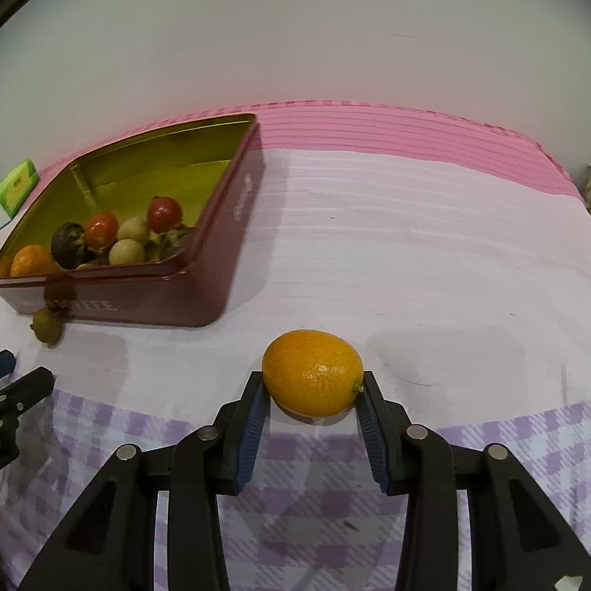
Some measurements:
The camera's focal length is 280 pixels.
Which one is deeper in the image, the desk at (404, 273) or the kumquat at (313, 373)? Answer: desk
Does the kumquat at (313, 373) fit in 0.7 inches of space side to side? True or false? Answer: false
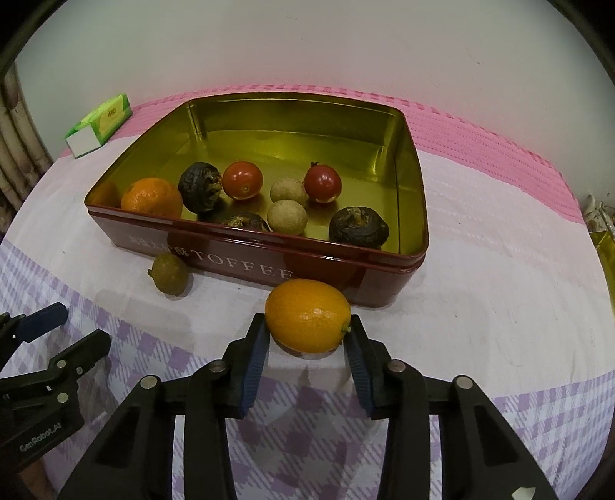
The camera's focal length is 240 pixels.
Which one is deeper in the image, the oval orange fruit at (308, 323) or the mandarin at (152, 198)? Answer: mandarin
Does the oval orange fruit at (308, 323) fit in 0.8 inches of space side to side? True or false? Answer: false
